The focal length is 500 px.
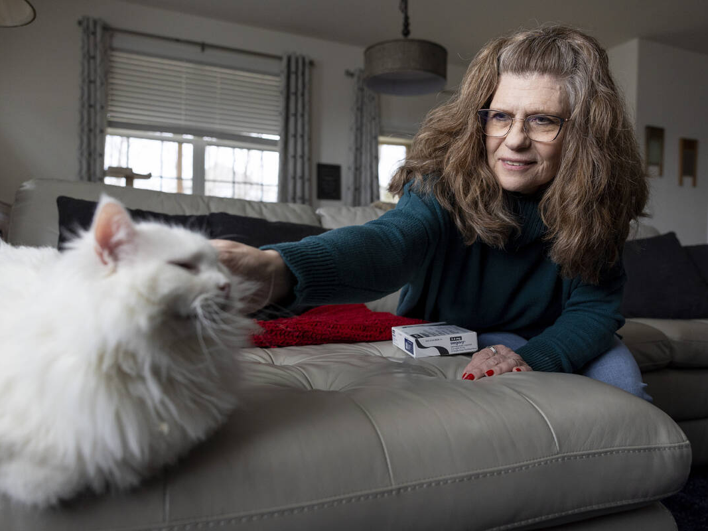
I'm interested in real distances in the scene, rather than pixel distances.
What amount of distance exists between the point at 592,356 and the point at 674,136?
536 centimetres

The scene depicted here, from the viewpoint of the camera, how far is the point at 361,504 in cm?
66

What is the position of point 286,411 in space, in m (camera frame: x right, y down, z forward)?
(-0.10, 0.22, 0.73)

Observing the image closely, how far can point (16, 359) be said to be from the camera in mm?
469

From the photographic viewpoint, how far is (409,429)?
2.40 feet

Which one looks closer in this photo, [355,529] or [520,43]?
[355,529]

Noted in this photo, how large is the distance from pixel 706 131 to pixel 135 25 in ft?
19.9

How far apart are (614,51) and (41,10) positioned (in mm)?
5712

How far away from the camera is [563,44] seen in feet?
3.68

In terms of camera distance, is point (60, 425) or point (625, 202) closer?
point (60, 425)

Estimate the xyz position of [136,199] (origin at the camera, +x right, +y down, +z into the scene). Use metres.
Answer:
(-0.88, -0.27, 2.00)

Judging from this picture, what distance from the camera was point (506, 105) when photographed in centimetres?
112

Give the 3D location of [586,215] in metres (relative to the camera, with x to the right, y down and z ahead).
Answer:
(0.52, -0.11, 1.12)

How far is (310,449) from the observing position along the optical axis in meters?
0.66

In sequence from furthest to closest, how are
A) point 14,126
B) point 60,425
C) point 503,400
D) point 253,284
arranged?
point 14,126 > point 503,400 > point 253,284 > point 60,425

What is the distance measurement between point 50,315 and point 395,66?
96.6 inches

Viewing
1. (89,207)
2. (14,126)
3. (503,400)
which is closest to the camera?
(503,400)

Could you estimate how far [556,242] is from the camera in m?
1.14

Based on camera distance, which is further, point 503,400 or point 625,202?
point 625,202

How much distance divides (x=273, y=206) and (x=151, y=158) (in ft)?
9.93

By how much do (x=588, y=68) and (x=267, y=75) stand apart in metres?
4.45

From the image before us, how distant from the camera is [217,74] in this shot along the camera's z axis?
4.86 m

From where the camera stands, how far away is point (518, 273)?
1234 mm
